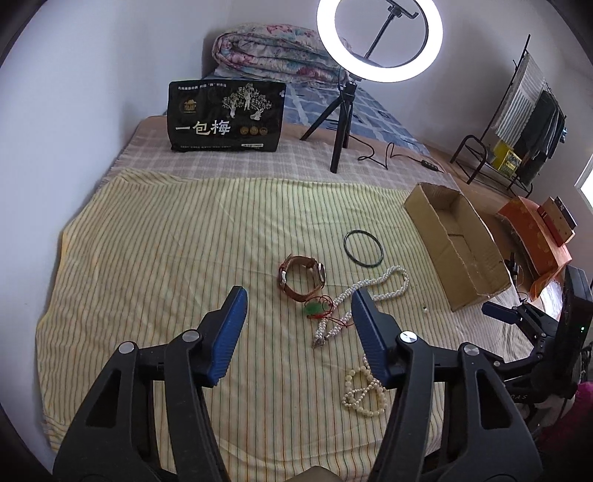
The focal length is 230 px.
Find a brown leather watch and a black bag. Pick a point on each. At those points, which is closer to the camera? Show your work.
Brown leather watch: at (310, 263), depth: about 29.5 cm
Black bag: at (208, 114), depth: about 37.7 cm
Compare the depths: 29.5 < 37.7
Answer: brown leather watch
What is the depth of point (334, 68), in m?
0.935
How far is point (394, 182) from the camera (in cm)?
50.7
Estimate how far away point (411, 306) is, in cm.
29.6
